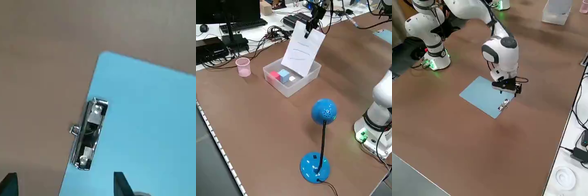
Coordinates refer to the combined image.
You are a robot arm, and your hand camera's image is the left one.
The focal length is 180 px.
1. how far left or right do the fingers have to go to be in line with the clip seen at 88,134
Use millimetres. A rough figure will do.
23 millimeters right
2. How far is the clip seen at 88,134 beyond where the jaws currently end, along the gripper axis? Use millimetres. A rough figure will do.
Around 86 millimeters
